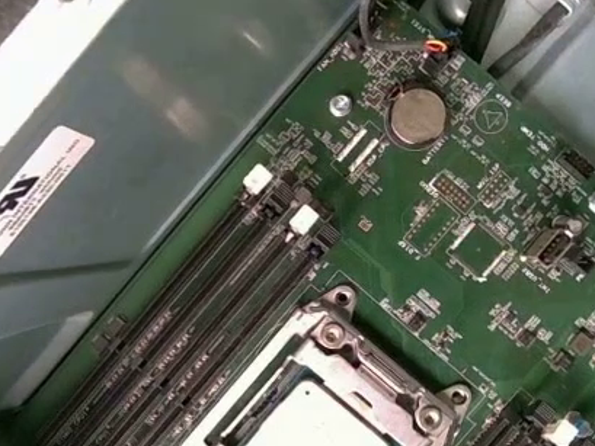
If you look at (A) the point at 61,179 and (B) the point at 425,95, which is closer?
(A) the point at 61,179

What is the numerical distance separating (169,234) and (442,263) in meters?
0.100

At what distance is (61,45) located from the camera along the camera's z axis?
63 millimetres

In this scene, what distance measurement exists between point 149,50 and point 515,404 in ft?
0.569

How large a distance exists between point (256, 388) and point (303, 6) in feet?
0.423

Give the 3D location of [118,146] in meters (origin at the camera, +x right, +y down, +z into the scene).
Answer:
(-0.037, -0.016, 0.122)

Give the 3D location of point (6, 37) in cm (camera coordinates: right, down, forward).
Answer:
(-3.1, -2.0, 6.2)

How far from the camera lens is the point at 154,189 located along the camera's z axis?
0.546 ft

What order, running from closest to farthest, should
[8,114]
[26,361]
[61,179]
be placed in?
[8,114], [61,179], [26,361]

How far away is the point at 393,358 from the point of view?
0.677 feet

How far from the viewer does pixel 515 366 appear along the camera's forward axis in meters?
0.206

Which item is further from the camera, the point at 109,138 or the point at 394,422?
the point at 394,422

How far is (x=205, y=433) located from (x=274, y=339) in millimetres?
43

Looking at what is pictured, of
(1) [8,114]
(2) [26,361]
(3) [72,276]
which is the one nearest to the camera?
(1) [8,114]

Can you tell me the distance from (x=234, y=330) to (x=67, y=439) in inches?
2.93

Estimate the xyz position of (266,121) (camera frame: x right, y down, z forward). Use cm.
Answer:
(-1.1, -3.7, 21.1)

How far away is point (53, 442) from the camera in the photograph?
0.687 feet

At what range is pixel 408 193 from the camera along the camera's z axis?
0.209 m

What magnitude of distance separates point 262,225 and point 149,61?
104mm

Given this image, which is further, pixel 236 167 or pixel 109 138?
pixel 236 167

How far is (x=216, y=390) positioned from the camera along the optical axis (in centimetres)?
20.8

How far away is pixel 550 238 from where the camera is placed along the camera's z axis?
0.637 feet

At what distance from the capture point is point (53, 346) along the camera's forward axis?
0.670ft
